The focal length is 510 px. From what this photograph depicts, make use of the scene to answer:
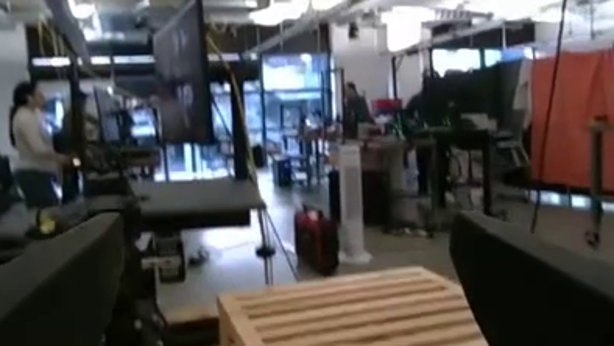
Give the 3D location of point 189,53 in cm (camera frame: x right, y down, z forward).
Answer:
(-29.7, -30.0, 123.1)

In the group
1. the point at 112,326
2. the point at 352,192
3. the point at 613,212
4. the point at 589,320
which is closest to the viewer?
the point at 589,320

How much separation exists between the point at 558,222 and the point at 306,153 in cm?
229.3

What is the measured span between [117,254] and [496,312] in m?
0.07

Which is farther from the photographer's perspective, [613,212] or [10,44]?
[613,212]

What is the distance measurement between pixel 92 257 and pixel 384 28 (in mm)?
5359

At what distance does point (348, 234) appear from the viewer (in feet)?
13.36

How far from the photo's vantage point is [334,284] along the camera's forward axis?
23.06 inches

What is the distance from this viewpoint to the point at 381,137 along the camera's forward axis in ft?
16.66

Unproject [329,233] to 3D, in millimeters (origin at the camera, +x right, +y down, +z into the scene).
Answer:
(159, 457, 3978)

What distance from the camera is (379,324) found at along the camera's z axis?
48.6 cm

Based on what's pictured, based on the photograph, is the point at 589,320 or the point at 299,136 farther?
the point at 299,136

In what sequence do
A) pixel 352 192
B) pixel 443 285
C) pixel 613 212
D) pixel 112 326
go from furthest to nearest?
pixel 613 212
pixel 352 192
pixel 112 326
pixel 443 285

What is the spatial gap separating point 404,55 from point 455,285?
15.980 ft

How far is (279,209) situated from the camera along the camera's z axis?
183.11 inches

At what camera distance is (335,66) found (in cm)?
509.3

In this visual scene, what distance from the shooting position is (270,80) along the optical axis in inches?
197.33

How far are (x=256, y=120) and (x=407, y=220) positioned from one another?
177.7cm

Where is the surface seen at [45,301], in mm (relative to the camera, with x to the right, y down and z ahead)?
(-38, 19, 69)

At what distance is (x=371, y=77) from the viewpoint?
205.16 inches

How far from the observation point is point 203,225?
122.9 centimetres

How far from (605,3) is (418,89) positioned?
1.80 meters

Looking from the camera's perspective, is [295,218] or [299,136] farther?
[299,136]
